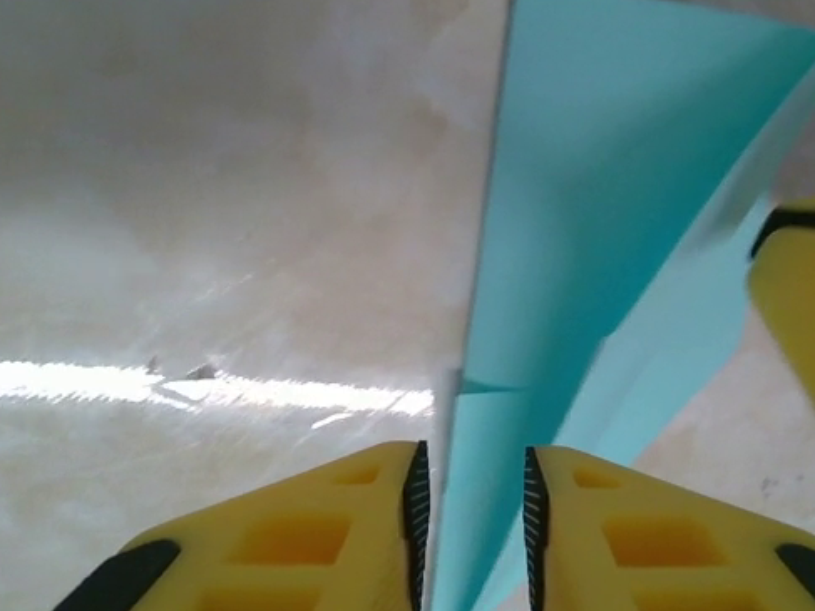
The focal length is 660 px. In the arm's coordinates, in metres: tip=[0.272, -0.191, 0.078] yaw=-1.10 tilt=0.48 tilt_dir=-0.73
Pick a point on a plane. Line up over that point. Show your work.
Plane: at (601, 213)
Spot straight below the gripper: (351, 309)
Gap right in the picture ≈ 0.066 m
Gap up in the picture ≈ 0.017 m
Picture right, in the arm's axes = (cos(yaw), sin(yaw)) = (cos(-1.10), sin(-1.10)) = (0.454, -0.891)
Picture up, in the arm's axes = (-sin(yaw), cos(yaw)) = (0.891, 0.454)
Move = gap right × picture right + gap up × picture up = 0.066 × (0.454, -0.891) + 0.017 × (0.891, 0.454) = (0.045, -0.051) m
Goal = tip + move = (0.272, -0.191) + (0.045, -0.051) = (0.317, -0.242) m
Distance to move = √(0.045² + (-0.051)²) = 0.068 m
Already lined up (within 0.02 m)? 0.068 ≥ 0.02, so no
